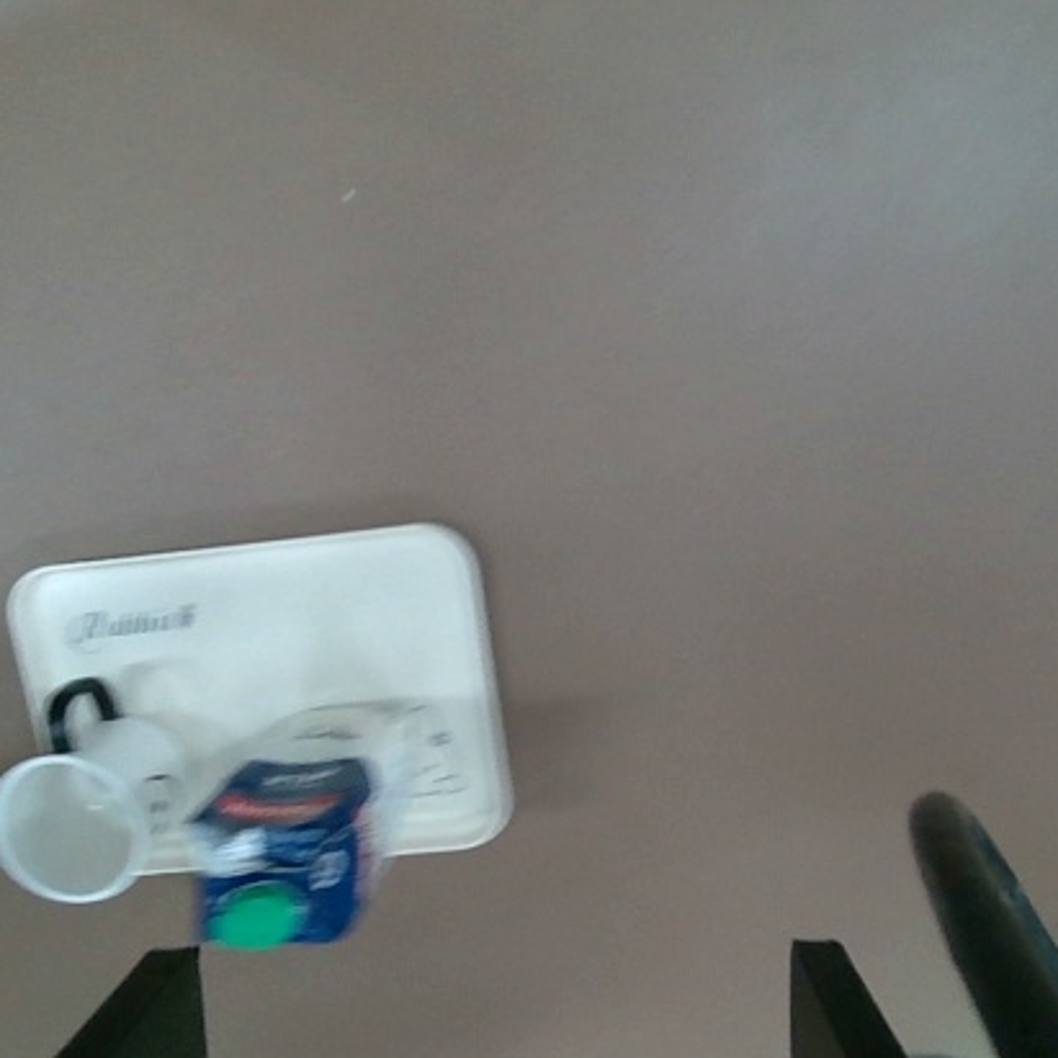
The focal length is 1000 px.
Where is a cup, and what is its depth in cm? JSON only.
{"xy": [78, 812], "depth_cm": 65.0}
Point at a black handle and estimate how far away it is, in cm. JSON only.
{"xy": [78, 688], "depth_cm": 64.1}
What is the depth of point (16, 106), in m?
0.580
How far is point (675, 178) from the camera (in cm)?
56.8
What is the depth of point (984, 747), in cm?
64.2
